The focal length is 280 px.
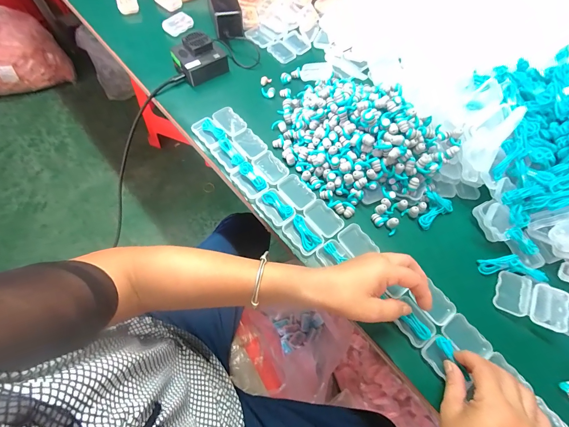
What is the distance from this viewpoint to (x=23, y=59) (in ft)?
4.44

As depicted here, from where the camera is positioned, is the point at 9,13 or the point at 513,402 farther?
the point at 9,13

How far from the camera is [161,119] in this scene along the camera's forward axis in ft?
3.93

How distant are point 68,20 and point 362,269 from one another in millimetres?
2063

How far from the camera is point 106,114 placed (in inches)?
56.08

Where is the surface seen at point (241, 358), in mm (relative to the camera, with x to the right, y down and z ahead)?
(-79, 268, 522)

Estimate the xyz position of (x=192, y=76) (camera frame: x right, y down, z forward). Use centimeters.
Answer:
(-16.0, -23.7, 49.0)

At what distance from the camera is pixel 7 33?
4.431ft

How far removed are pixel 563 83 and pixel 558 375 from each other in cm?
38.4

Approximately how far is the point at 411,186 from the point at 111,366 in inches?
15.94

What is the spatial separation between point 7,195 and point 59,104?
52.5 cm

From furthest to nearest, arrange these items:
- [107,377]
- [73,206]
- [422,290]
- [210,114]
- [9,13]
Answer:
1. [9,13]
2. [73,206]
3. [210,114]
4. [422,290]
5. [107,377]

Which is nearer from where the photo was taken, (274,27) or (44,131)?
(274,27)

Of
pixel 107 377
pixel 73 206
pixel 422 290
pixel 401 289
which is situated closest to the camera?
pixel 107 377

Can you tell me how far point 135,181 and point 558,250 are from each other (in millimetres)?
1357

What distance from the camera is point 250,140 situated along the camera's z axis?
452 millimetres

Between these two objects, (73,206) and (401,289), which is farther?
(73,206)

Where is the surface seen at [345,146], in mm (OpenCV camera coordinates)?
(87, -96, 405)

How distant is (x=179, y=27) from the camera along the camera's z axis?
55.3cm

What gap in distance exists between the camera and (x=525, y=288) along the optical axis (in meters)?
0.38

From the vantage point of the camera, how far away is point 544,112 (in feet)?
1.30

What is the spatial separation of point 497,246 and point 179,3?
734 millimetres

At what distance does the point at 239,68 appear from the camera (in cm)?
53.4
